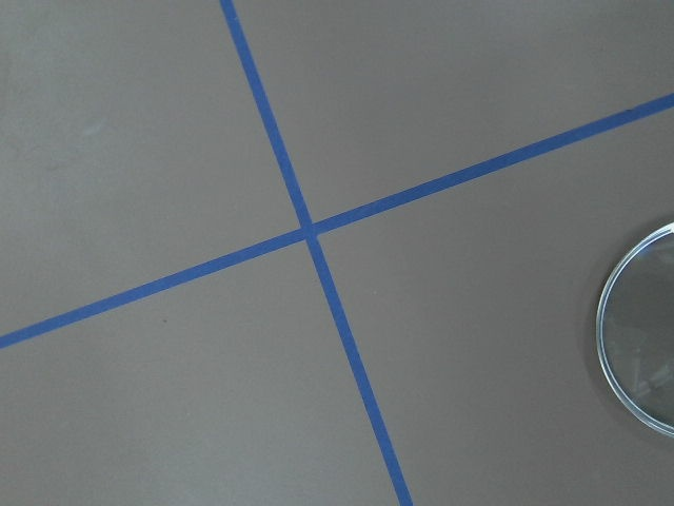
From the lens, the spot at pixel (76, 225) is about 16.1 in away.
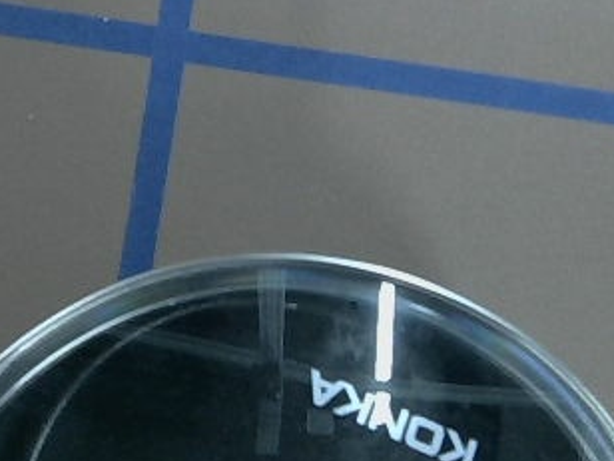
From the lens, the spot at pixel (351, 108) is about 11.3 in away.
